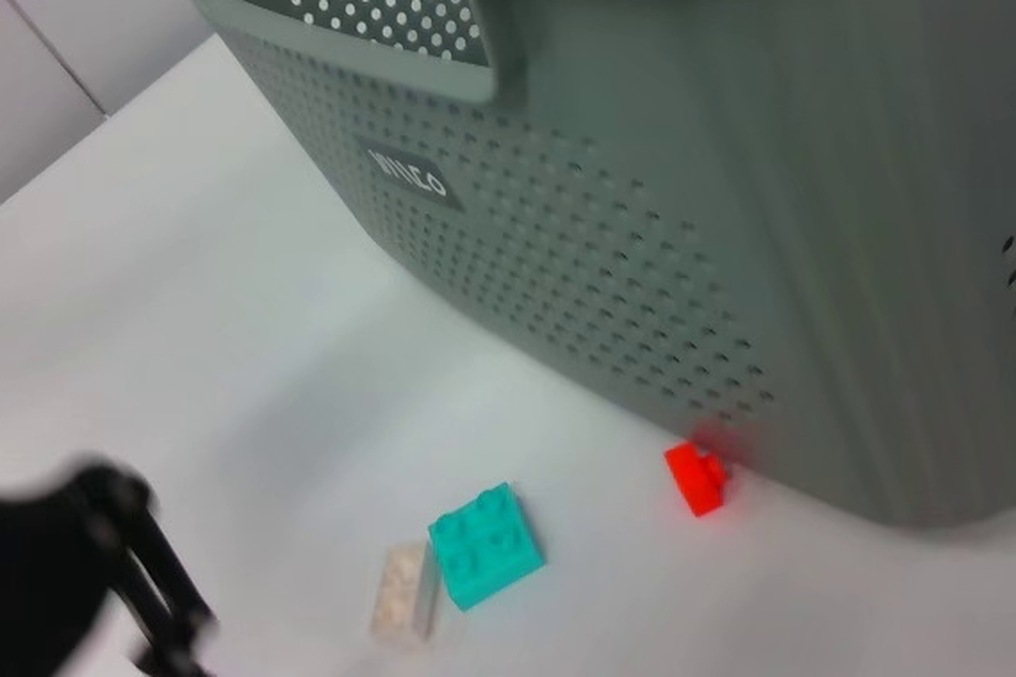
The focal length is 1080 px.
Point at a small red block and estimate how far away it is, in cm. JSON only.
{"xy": [699, 476], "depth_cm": 32.7}
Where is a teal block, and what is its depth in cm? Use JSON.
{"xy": [485, 544], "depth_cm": 35.1}
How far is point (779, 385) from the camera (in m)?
0.26
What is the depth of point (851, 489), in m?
0.28
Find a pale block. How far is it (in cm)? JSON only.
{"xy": [405, 594], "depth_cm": 35.6}
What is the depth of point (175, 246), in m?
0.61
